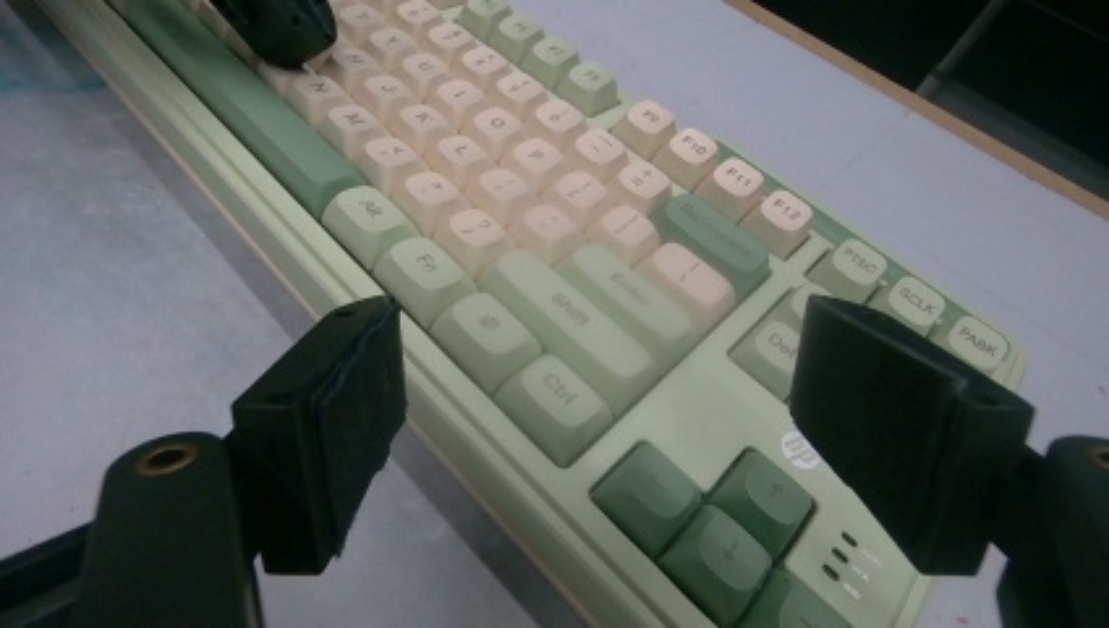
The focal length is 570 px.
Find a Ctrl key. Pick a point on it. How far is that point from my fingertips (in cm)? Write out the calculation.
Where the fingertips would meet: at (598, 347), depth: about 11.2 cm
Ctrl key: at (555, 406), depth: about 12.6 cm
Forward = object depth - fingertip depth = 12.6 - 11.2 = 1.4 cm
Right of the fingertips: about -0.8 cm
Down from the fingertips: about 1.4 cm
Total distance = sqrt(forward^2 + right^2 + down^2) = sqrt(1.4^2 + (-0.8)^2 + 1.4^2) = 2.1 cm
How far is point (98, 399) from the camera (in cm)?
13.1
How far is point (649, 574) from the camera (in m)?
0.113
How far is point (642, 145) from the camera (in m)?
0.196
